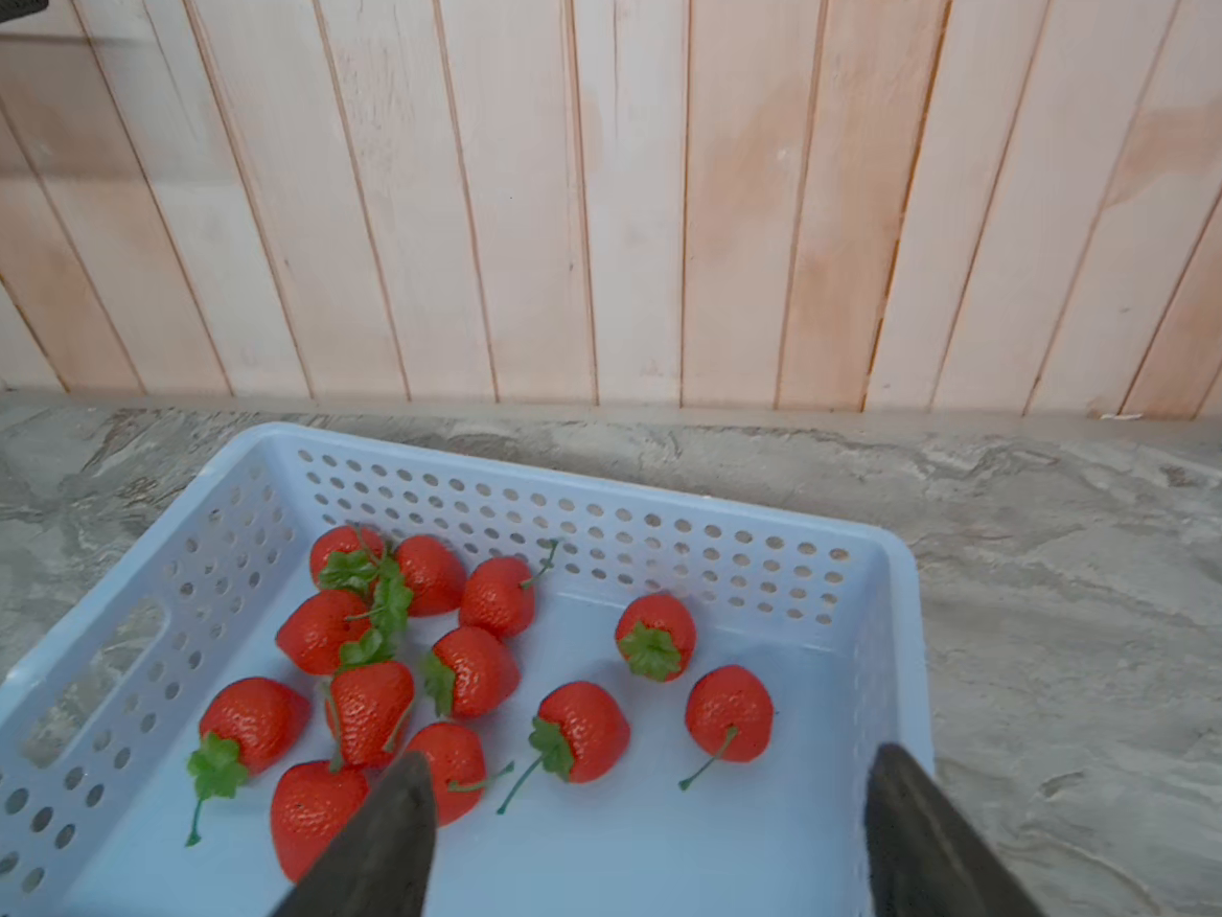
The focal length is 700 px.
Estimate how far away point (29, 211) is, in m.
0.477
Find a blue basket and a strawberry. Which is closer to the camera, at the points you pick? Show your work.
Blue basket: at (25, 900), depth ≈ 26.2 cm
Strawberry: at (652, 635), depth ≈ 34.0 cm
Compare the depths: 26.2 < 34.0
Closer to the camera: blue basket
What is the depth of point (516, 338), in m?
0.518
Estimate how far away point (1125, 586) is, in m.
0.401
